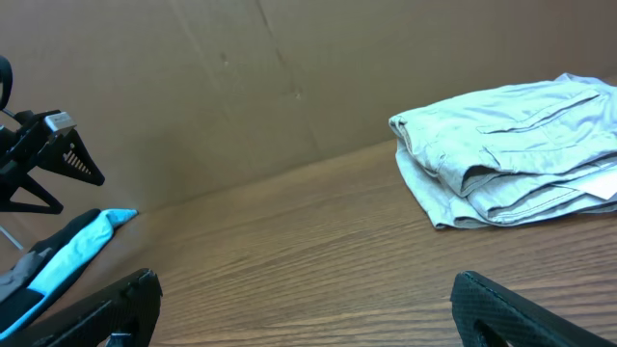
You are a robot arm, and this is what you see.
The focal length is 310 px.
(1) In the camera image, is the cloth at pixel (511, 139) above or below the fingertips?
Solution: above
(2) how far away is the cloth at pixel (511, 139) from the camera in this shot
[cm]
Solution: 38.1 cm
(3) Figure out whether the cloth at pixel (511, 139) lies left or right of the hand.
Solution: right
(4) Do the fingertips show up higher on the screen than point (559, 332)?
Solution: yes
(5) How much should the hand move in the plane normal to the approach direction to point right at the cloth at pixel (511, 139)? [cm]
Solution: 25.0 cm right, then 5.0 cm down
